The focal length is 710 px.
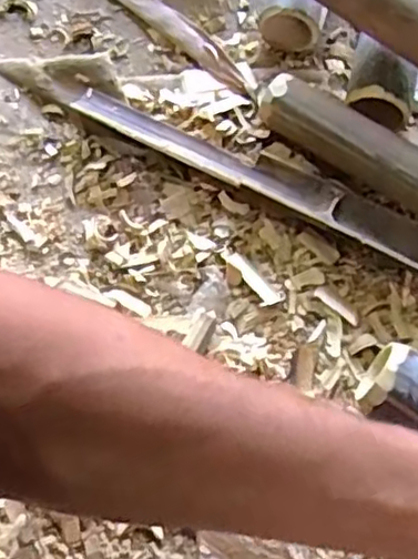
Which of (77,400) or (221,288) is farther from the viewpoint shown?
(221,288)

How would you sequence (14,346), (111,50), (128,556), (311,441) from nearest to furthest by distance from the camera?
(14,346), (311,441), (128,556), (111,50)

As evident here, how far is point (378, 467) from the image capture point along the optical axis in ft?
1.045

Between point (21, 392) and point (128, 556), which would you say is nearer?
point (21, 392)

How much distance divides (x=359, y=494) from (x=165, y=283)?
267 mm

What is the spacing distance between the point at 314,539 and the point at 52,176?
0.364m

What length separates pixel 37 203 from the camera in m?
0.574

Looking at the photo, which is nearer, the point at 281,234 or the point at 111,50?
the point at 281,234

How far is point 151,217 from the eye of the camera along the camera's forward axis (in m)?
0.567

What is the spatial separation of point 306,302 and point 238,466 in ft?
0.829

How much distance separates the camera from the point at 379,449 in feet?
1.053

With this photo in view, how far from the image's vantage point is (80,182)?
578 millimetres

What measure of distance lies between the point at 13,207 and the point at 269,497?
0.346 meters

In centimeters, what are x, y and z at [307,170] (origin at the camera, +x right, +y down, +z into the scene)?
(8.0, -8.9, 56.8)

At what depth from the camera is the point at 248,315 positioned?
0.542 metres

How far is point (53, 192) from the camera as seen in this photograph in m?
0.577

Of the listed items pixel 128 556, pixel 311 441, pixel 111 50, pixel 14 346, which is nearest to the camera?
pixel 14 346

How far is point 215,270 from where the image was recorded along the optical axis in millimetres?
548

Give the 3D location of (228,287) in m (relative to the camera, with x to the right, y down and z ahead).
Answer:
(0.015, 0.005, 0.546)

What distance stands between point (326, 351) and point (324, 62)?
270 millimetres

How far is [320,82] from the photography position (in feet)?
2.011

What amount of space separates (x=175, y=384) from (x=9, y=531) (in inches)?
10.15

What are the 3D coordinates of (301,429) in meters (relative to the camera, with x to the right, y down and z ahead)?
(0.040, 0.063, 0.318)
